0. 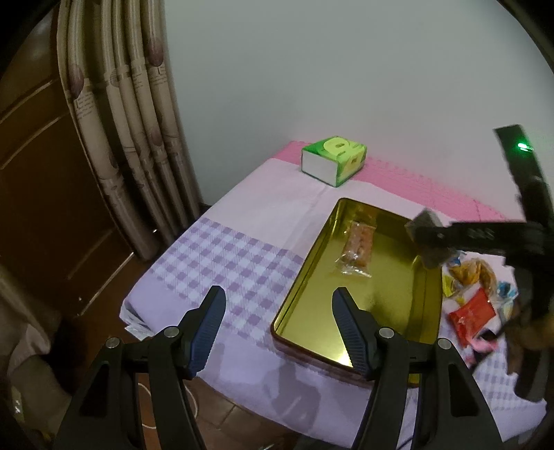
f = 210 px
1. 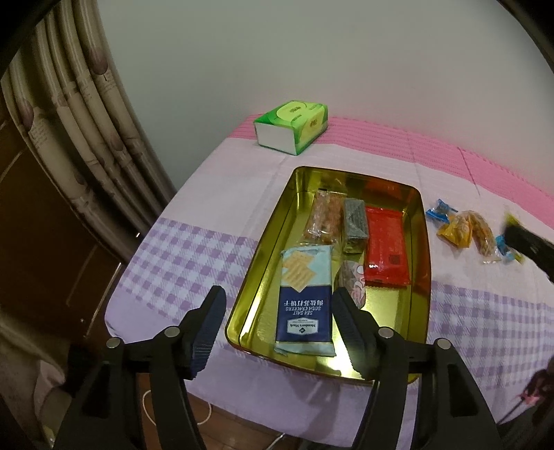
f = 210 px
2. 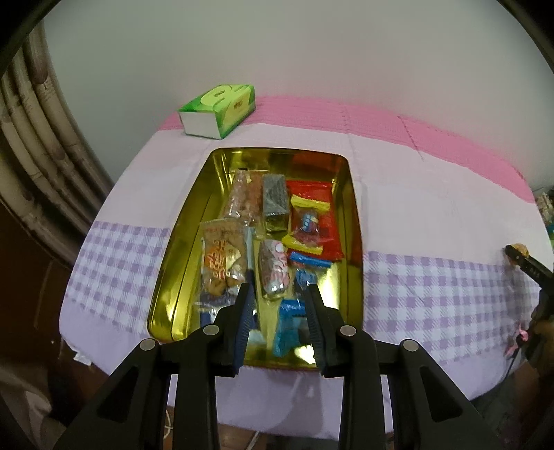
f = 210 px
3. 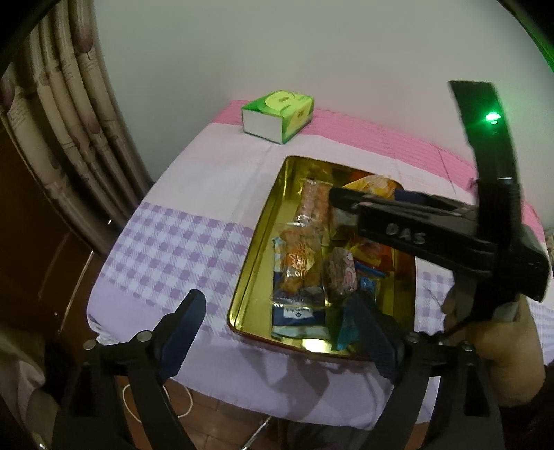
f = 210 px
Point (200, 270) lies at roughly 24.1 cm from the camera.
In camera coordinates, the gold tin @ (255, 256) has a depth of 21.9 cm.
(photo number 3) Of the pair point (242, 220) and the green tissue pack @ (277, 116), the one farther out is the green tissue pack @ (277, 116).
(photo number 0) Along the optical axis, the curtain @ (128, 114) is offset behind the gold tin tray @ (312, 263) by 27.5 cm.
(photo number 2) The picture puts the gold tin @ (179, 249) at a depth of 20.0 cm.
